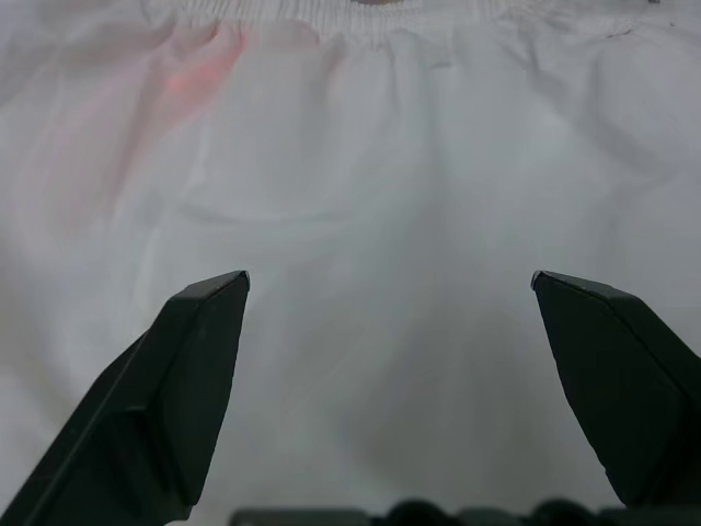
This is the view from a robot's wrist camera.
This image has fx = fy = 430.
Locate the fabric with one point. x=383, y=219
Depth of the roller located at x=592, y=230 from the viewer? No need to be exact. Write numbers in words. not found
